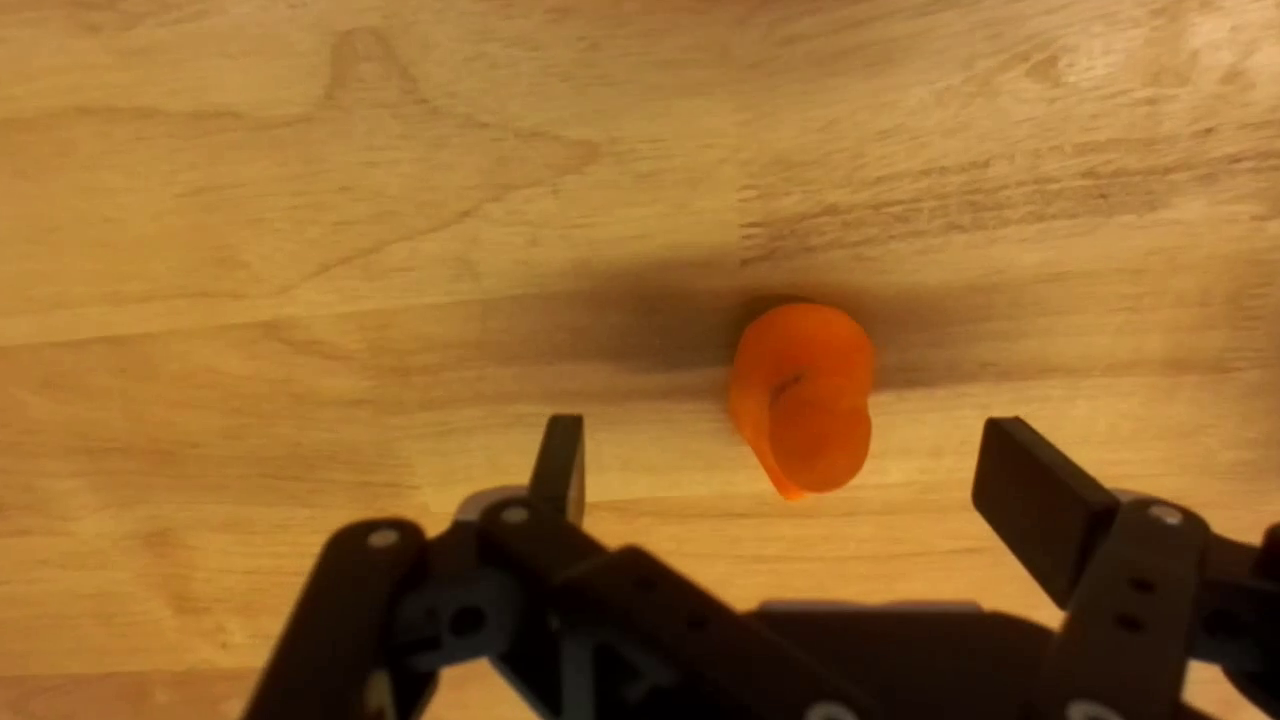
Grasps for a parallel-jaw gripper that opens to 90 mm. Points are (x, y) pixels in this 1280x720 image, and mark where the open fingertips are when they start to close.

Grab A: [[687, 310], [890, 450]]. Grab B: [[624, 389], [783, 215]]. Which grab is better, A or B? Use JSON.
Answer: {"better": "A", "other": "misses"}

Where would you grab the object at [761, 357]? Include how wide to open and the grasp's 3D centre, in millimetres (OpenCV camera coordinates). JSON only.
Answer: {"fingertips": [[695, 480], [908, 283]], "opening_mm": 77, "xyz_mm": [38, 7, 188]}

